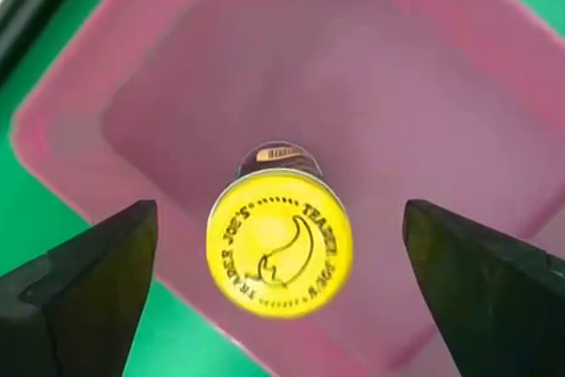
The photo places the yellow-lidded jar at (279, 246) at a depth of 14cm.
